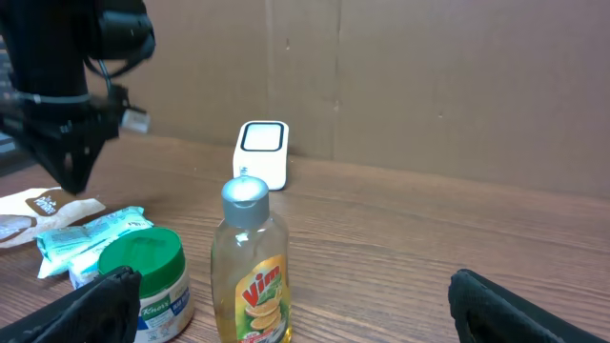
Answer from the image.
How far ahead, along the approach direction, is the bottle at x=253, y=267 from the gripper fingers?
91 millimeters from the fingertips.
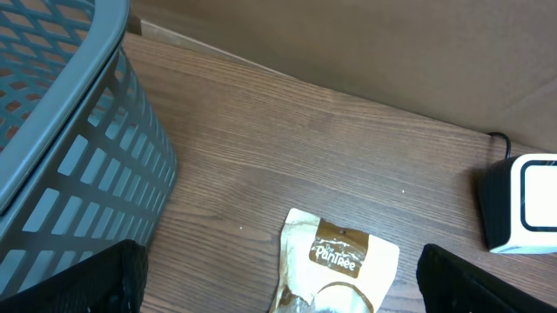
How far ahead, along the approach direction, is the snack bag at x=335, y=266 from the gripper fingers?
187 millimeters from the fingertips.
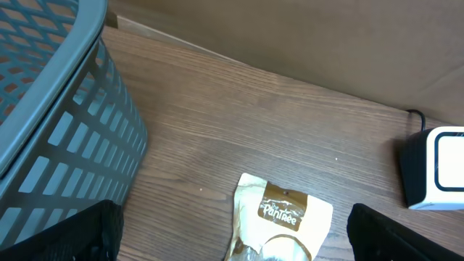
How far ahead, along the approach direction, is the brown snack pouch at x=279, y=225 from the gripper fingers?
184 millimeters from the fingertips.
